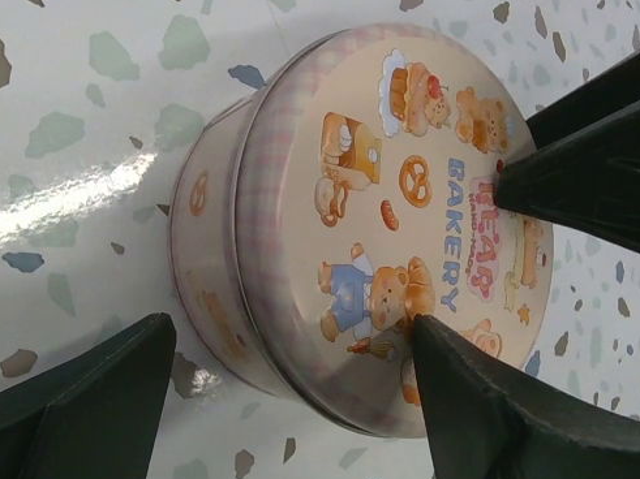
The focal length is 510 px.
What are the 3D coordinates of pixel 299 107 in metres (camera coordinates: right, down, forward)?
(-0.005, -0.035, 0.133)

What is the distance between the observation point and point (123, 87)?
17.9cm

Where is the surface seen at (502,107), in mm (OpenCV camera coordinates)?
(66, -48, 183)

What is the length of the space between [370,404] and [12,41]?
15.8 cm

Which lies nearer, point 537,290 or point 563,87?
point 537,290

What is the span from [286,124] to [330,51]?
1.08 inches

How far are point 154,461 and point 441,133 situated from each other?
148 mm

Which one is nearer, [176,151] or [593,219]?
[593,219]

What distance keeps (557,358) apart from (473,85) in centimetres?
21.1

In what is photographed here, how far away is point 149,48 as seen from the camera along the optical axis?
185 mm

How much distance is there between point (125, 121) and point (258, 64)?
0.202ft

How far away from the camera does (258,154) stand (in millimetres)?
131

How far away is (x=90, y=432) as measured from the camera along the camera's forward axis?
0.092 meters

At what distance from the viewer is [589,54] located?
1.182ft

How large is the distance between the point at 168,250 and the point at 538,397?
13.6 cm

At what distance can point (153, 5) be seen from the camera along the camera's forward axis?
0.187m

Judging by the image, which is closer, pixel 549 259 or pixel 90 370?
pixel 90 370

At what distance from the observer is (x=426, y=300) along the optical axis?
0.155 m

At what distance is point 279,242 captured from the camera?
0.420 feet

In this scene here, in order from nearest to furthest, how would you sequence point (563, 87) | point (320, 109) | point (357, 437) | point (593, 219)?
point (320, 109)
point (593, 219)
point (357, 437)
point (563, 87)

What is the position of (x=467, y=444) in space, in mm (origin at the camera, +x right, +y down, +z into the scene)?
(28, 39, 97)

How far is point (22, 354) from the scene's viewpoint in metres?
0.156

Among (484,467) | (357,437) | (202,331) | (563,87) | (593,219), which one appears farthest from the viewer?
(563,87)
